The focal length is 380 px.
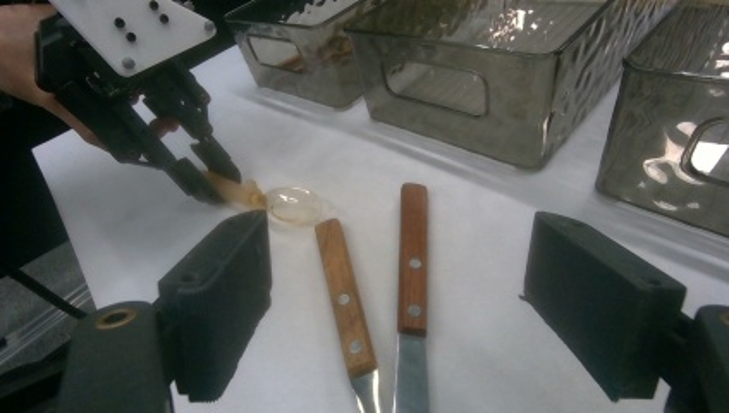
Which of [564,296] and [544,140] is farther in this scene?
[544,140]

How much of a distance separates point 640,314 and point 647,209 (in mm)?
161

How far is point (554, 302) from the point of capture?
0.089m

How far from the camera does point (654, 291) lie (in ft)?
0.210

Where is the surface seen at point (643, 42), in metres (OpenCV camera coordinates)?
(0.124, -0.073, 0.164)

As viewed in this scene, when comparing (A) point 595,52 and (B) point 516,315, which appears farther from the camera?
(A) point 595,52

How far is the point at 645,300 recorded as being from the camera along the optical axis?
0.064 meters

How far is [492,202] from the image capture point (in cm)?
22.4

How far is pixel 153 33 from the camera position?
19.7 centimetres

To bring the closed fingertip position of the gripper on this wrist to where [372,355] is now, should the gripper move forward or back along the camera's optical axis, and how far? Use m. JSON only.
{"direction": "forward", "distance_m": 0.052}

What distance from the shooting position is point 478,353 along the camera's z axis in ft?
0.541

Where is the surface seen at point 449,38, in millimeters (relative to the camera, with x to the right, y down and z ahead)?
(84, -165, 367)

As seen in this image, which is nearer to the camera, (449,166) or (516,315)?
(516,315)

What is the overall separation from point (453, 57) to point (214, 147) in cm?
18.2

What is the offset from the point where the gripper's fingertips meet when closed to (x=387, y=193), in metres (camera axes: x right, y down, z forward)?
(0.007, -0.015, 0.137)

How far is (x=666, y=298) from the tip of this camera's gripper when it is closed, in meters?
0.066

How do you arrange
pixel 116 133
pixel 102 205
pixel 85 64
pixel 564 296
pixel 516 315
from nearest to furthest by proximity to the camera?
pixel 564 296 < pixel 516 315 < pixel 85 64 < pixel 116 133 < pixel 102 205

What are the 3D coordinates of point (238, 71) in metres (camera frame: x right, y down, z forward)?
(-0.156, -0.168, 0.463)

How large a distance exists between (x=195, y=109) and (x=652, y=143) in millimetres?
276

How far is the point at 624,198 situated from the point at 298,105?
0.915ft

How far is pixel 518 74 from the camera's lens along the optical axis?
193 mm

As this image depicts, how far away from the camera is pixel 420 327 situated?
16.9cm

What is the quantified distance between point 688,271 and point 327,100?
0.926ft

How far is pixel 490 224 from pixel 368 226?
0.072 metres

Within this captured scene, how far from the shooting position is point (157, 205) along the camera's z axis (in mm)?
302

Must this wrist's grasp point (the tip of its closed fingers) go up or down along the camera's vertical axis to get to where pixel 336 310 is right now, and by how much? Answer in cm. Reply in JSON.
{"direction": "down", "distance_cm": 4.4}

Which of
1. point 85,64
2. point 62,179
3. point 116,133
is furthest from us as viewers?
point 62,179
